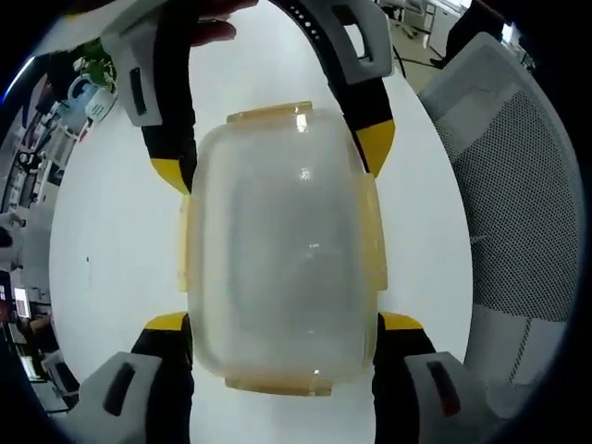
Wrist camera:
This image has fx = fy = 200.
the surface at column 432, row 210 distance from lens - 15.7 centimetres
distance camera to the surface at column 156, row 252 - 19.5 centimetres
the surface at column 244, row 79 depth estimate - 24.1 centimetres
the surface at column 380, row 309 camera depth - 14.6 centimetres
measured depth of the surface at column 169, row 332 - 6.7 centimetres
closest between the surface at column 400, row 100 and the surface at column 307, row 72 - the surface at column 400, row 100
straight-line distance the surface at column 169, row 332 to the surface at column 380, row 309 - 15.7 centimetres
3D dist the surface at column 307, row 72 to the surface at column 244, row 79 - 9.9 centimetres
